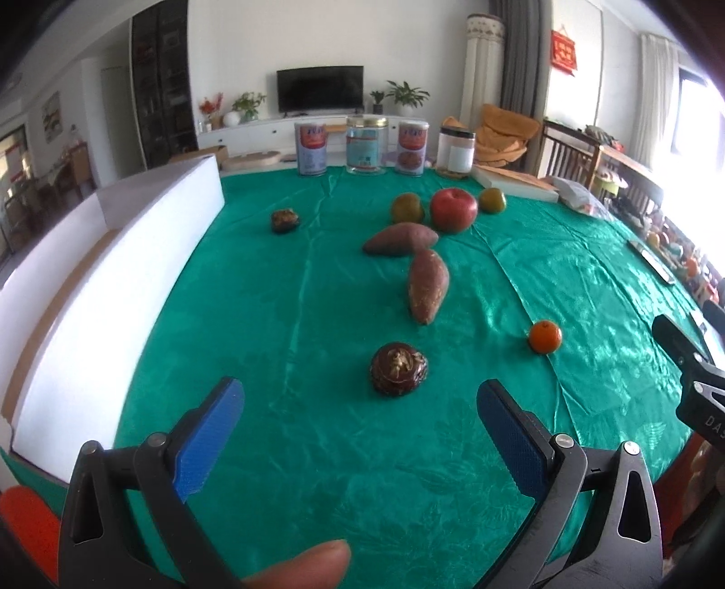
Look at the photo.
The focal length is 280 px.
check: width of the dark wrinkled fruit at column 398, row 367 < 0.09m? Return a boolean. true
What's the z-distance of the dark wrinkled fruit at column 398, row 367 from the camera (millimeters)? About 190mm from the camera.
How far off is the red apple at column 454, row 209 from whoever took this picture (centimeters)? Roughly 34.1cm from the viewpoint.
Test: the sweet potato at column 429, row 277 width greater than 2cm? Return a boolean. true
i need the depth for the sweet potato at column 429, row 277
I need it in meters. Close to 0.247m.
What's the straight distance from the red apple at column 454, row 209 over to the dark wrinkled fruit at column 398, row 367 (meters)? The distance is about 0.245m.
